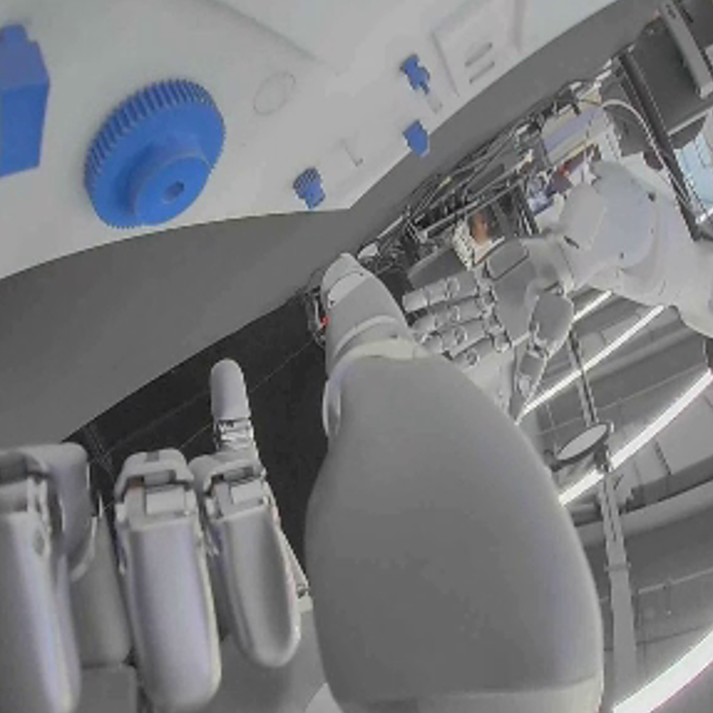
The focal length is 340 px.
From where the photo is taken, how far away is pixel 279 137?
184 mm

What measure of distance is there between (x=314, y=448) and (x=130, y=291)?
0.858 metres

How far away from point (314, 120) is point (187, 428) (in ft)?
2.558

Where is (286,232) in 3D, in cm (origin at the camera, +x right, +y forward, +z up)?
(-7.5, 35.9, 11.2)

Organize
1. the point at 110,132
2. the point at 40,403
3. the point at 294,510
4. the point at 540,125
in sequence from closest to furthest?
the point at 110,132
the point at 40,403
the point at 540,125
the point at 294,510

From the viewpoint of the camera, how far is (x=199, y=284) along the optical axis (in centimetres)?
30.4

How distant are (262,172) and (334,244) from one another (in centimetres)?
36.9

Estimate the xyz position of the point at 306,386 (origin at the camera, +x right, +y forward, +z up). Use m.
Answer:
(-0.162, 1.082, -0.077)

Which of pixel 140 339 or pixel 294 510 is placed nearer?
pixel 140 339

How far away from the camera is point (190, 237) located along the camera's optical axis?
21.6cm

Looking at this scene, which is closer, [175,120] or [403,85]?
[175,120]

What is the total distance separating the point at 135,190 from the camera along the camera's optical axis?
10.4 centimetres

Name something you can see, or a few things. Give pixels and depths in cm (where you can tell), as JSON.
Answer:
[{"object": "small blue block", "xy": [16, 95]}, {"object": "gear", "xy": [147, 155], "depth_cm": 10.1}]

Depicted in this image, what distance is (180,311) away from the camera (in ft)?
1.050

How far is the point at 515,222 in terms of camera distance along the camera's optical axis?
53.19 inches

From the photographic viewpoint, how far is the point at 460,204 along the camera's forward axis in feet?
2.393

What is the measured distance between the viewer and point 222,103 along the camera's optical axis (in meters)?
0.127

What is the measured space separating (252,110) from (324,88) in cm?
4.6
